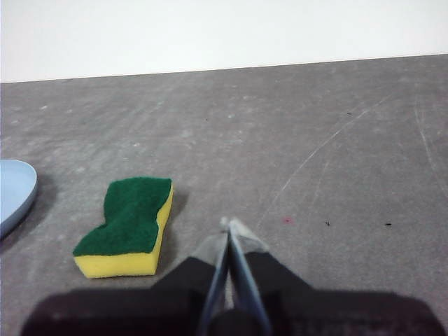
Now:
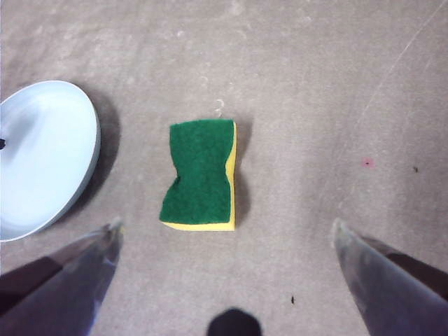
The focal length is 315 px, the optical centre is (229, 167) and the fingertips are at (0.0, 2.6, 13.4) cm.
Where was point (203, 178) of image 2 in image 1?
[133, 216]
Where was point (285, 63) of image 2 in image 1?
[220, 161]
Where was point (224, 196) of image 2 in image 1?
[151, 231]
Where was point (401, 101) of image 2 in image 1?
[310, 183]
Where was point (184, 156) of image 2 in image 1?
[118, 202]
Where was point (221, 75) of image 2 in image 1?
[166, 167]
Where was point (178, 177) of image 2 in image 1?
[106, 224]
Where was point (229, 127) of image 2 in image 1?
[167, 183]
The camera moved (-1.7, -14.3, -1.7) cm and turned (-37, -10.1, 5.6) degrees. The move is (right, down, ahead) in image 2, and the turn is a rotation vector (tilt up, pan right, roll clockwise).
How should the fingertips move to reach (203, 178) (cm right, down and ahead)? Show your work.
Same point in image 1: (133, 216)
Lens distortion: small
Without the rotation = (133, 216) rotated by (37, 10.1, -5.6) degrees = (181, 8)
Parallax in y = 8 - 178 = -170 px
Pixels from centre = 8 - 167 = -159 px
Depth = (focal length * move down - pixels from centre * move ahead) / parallax = (315 * (-14.3) - (-159) * (-1.7)) / (-170) = (-4504.5 - 270.3) / (-170) = -4774.8 / (-170) = 28.1 cm
Right of the camera = (x - centre x) * depth / focal length = (203 - 229) * 28.1 / 315 = -2.3 cm
Down from the camera = (y - centre y) * depth / focal length = (178 - 167) * 28.1 / 315 = 1.0 cm
Offset = (right, down, depth) - fingertips = (-2.3, 1.0, 28.1) - (0.0, 2.6, 13.4) = (-2.3, -1.6, 14.7) cm
Is that point where the fingertips would close? no
